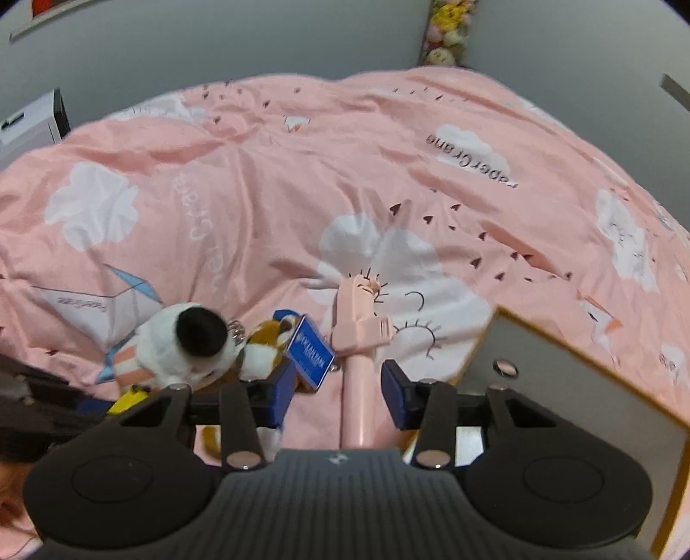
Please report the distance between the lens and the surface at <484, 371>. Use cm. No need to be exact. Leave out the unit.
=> 26
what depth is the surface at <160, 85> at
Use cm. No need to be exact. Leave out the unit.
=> 97
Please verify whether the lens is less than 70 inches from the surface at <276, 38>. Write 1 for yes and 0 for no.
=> 1
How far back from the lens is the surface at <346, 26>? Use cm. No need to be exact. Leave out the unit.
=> 127
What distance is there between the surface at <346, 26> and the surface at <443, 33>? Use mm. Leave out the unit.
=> 658
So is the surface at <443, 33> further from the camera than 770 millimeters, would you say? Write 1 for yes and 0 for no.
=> 1
